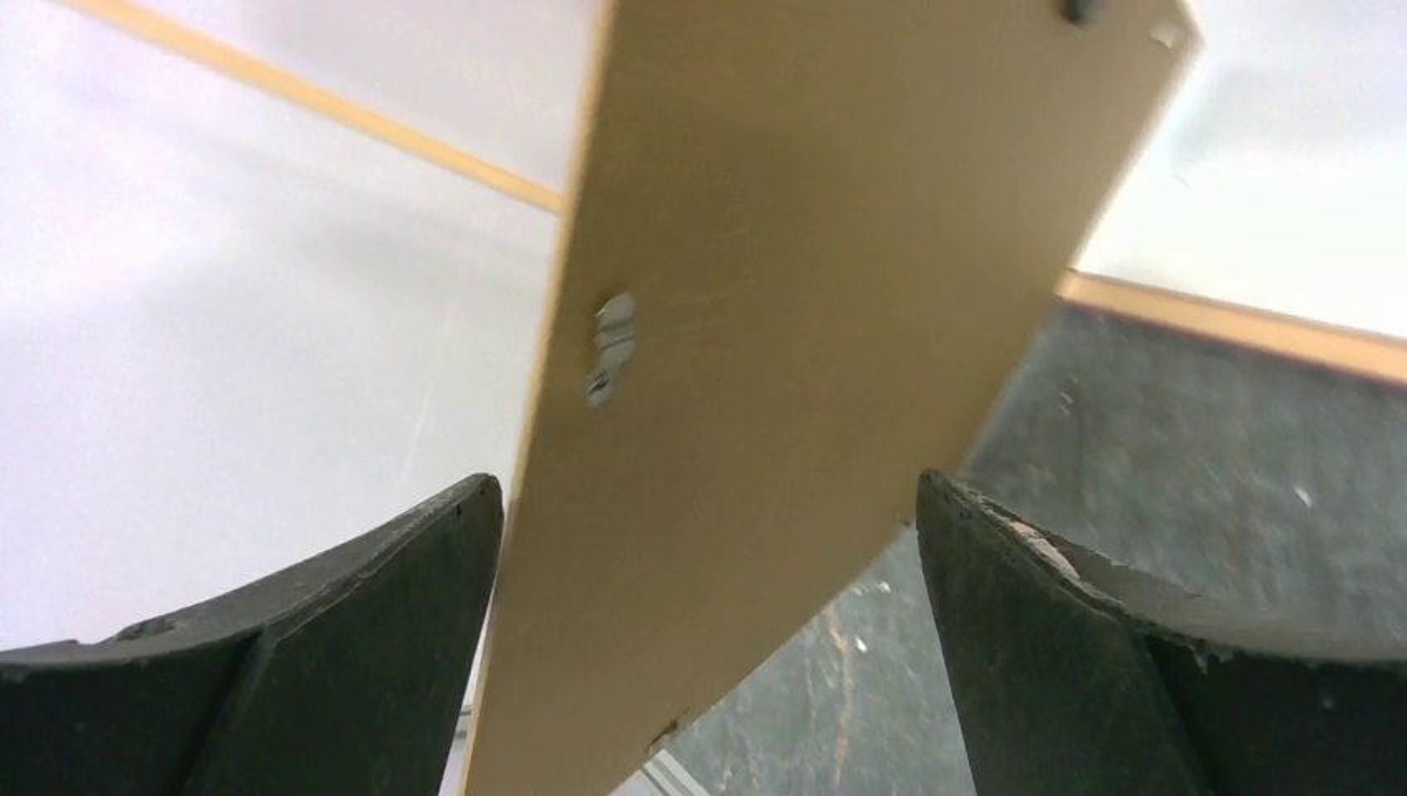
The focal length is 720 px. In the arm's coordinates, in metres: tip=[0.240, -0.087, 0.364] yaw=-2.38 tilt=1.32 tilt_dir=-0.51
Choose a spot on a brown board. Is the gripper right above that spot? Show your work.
Brown board: pixel (851, 156)
Spot straight below the gripper: (1222, 565)
Gap right in the picture ≈ 0.028 m, ignoring height (the point only appears left of the landing spot because of the viewpoint)
Gap up in the picture ≈ 0.076 m
Picture right, in the arm's axes = (cos(yaw), sin(yaw)) = (cos(-2.38), sin(-2.38)) = (-0.724, -0.690)
Picture up, in the arm's axes = (-sin(yaw), cos(yaw)) = (0.690, -0.724)
Move = gap right * picture right + gap up * picture up = 0.028 * (-0.724, -0.690) + 0.076 * (0.690, -0.724) = (0.032, -0.074) m
Target = tip + move = (0.240, -0.087) + (0.032, -0.074) = (0.272, -0.161) m
Length of the move = sqrt(0.032^2 + (-0.074)^2) = 0.081 m
Lined up (within 0.02 m)? 0.081 >= 0.02, so no
